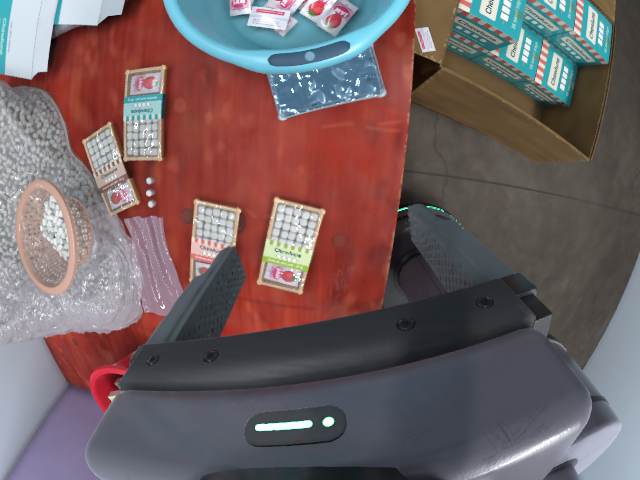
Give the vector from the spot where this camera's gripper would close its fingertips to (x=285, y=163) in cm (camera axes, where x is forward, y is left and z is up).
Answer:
(20.2, 4.8, 10.5)

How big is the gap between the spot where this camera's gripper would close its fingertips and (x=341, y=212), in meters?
0.233

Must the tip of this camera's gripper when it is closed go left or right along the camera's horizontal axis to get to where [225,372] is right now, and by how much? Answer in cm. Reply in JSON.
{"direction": "left", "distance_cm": 2.5}

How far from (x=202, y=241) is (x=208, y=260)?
31 mm

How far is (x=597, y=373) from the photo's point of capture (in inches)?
57.73

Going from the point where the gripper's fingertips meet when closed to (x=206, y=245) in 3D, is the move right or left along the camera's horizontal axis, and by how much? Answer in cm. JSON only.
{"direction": "left", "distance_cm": 16.9}

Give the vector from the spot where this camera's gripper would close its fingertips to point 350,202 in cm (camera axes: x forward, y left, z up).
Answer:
(22.2, -4.0, 5.4)

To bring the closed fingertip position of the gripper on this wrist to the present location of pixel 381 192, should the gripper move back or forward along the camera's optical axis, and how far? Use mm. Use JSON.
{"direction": "forward", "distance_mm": 216}

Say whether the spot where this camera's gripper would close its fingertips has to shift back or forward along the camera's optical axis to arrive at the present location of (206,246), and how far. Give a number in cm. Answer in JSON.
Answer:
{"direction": "forward", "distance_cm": 22.9}

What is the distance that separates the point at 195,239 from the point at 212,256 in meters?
0.036

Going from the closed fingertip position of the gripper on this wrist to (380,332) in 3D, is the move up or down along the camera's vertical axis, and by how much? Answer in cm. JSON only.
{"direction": "down", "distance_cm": 1.9}

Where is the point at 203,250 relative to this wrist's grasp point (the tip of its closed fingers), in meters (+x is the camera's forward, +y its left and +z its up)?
(0.232, 0.175, -0.013)

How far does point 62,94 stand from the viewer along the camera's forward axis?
329mm

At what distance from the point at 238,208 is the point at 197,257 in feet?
0.342

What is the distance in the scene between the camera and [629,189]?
42.49 inches

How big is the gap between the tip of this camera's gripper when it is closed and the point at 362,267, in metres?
0.270

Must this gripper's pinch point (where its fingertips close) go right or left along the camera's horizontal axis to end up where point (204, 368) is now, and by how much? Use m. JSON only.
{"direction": "left", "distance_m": 0.031}

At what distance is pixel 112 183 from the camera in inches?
14.82

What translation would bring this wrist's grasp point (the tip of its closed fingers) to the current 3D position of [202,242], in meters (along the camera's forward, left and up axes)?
(0.227, 0.174, -0.002)

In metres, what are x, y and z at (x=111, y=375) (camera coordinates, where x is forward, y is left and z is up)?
(0.485, 0.450, -0.292)
